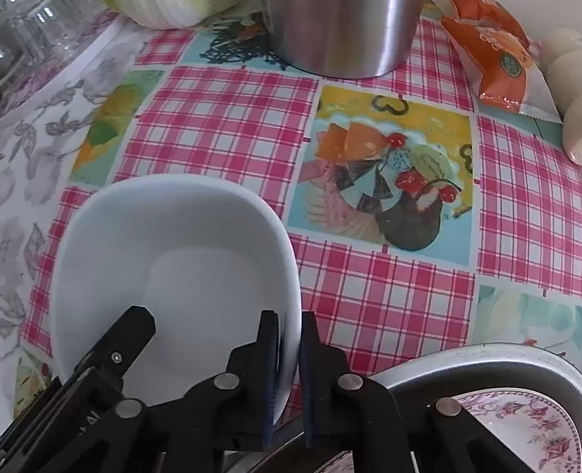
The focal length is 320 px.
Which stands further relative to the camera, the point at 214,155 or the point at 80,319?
the point at 214,155

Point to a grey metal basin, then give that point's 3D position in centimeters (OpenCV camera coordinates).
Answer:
(536, 368), at (10.8, 5.8, 9.9)

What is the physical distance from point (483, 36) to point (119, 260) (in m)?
0.295

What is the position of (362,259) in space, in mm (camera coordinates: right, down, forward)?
(40, 13, 174)

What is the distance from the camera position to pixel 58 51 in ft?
0.726

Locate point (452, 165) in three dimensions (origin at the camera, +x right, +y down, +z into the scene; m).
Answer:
(0.107, -0.047, 0.189)

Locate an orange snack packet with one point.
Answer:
(494, 47)

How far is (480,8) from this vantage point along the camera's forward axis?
19.1 cm

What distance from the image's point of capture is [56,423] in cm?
6.7

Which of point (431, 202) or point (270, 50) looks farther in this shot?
point (270, 50)

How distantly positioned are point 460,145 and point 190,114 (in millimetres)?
192

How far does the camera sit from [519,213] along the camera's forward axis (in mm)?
177

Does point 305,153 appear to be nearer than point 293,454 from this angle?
No

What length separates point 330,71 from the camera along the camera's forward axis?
0.210 metres

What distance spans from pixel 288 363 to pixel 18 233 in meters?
0.240

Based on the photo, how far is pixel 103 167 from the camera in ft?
0.654

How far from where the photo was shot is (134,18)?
0.208m

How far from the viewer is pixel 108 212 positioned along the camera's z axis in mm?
131

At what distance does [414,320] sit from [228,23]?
28.7 cm
